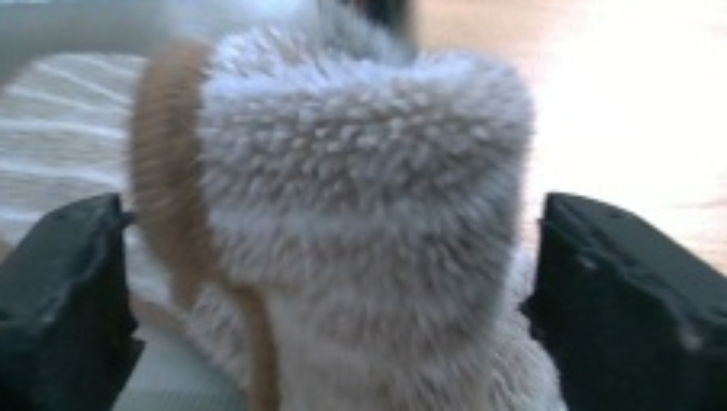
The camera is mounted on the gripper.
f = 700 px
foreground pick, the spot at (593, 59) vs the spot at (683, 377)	the spot at (683, 377)
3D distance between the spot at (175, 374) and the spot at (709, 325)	14.2 cm
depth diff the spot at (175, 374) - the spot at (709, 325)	11.1 cm
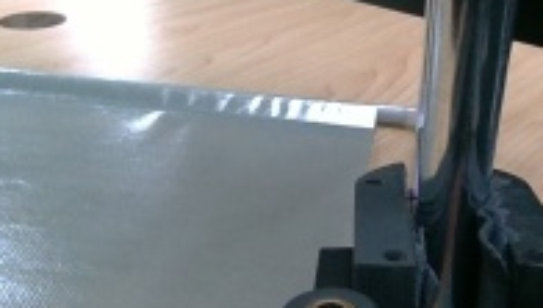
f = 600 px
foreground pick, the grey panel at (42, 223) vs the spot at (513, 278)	the spot at (513, 278)
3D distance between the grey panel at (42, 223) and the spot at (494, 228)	23.2 cm
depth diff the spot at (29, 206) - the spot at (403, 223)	20.1 cm
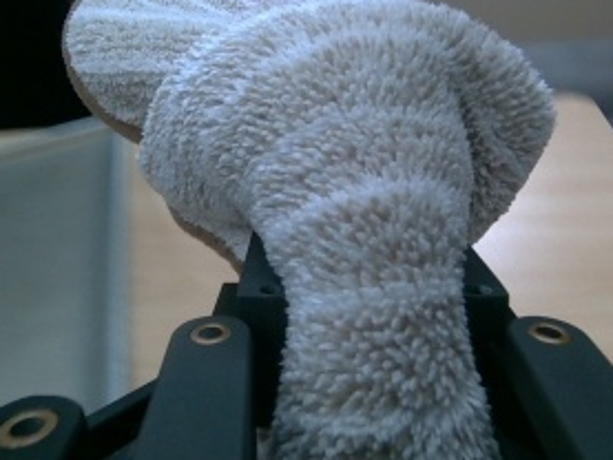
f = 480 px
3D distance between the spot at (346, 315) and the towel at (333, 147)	2.8 cm
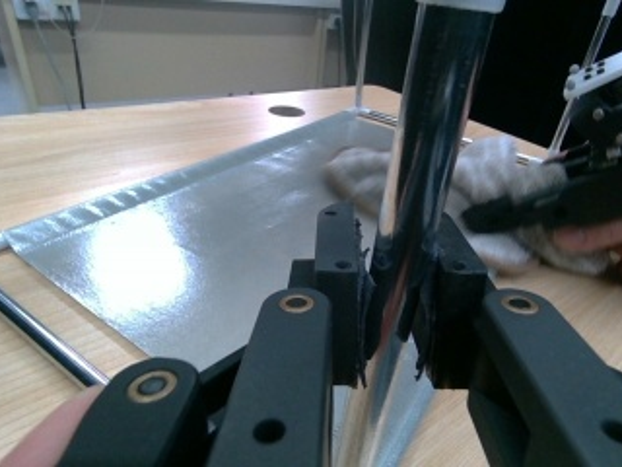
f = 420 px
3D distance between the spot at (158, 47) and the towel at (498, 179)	155.8 cm
